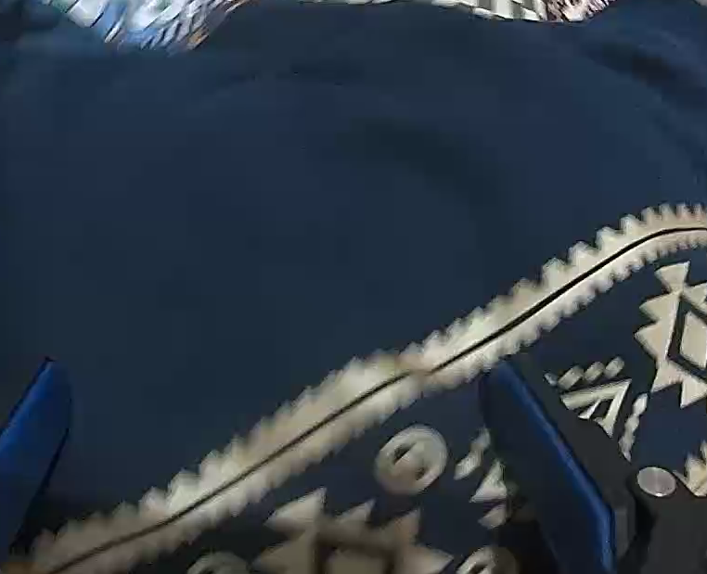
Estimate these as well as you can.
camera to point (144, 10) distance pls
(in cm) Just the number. 28.3
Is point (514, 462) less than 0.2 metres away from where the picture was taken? yes
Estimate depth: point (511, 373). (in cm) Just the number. 10.4
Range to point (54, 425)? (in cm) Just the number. 9.1
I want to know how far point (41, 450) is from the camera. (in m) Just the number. 0.086
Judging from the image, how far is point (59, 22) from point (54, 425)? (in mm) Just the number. 236
